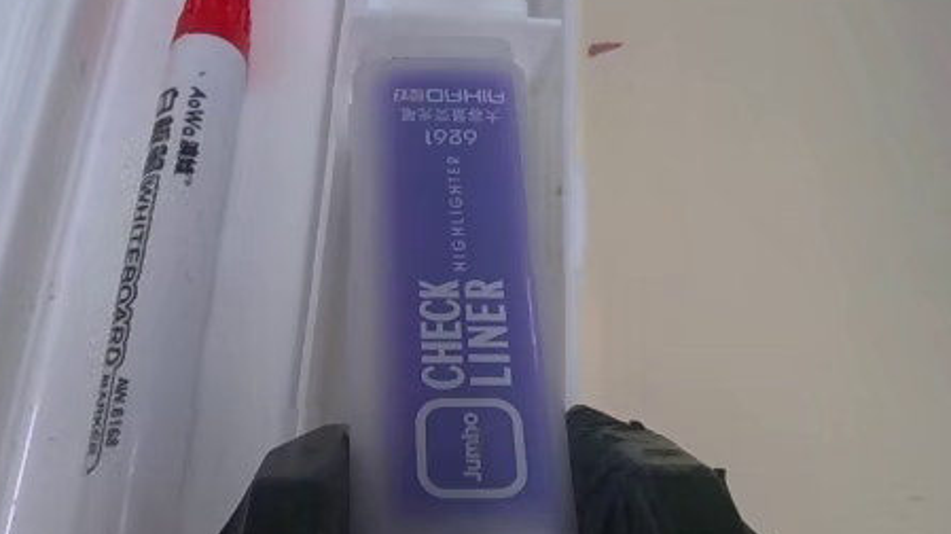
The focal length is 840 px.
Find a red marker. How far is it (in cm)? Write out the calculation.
Position in the image: (153, 344)
Endpoints: (123, 260), (213, 274)
Span in pixels = √((213 - 123)² + (274 - 260)²) = 91 px
Physical span ≈ 1.4 cm
Distance = focal length × physical span / span in pixels = 840 × 1.4 / 91 = 12.9 cm
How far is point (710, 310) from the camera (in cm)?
14.0
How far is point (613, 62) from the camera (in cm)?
15.6
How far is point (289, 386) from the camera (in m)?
0.133
